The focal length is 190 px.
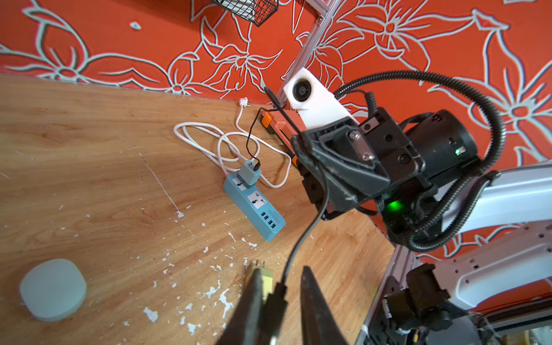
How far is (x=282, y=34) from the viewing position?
713mm

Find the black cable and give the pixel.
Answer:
(298,244)

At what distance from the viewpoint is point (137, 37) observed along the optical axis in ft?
1.508

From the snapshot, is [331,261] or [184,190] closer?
[184,190]

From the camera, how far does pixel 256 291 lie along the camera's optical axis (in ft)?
0.256

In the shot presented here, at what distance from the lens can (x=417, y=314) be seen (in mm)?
373

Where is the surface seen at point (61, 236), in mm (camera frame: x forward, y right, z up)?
(249, -281, -84)

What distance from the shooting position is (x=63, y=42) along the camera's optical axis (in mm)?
392

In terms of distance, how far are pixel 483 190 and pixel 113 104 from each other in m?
0.640

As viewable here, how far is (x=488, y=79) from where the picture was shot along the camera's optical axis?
499mm

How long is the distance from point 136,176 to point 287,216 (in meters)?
0.323

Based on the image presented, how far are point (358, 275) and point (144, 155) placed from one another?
1.774 ft

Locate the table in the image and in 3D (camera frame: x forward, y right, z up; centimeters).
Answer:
[89, 149], at (34.0, -33.4, 2.8)

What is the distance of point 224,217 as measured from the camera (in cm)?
38.8

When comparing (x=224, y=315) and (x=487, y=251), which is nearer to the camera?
(x=224, y=315)

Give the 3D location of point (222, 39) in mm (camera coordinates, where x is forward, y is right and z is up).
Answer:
(590, -172, 364)

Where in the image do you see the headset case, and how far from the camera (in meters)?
[54, 289], 0.200 meters

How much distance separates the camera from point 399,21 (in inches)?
23.88

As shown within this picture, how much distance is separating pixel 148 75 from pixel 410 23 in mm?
780

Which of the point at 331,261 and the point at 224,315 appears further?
the point at 331,261
